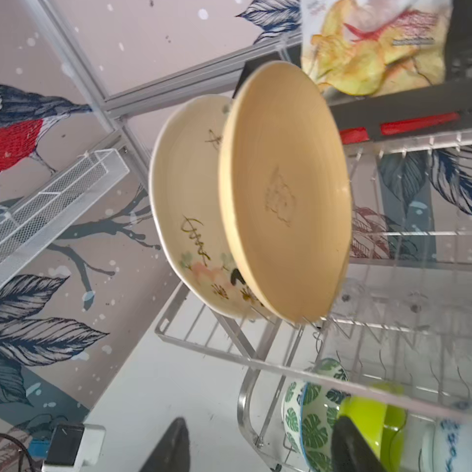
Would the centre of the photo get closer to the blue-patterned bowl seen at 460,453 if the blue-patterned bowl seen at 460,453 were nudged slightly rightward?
no
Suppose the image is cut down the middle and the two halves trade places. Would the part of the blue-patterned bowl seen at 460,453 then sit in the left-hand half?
yes
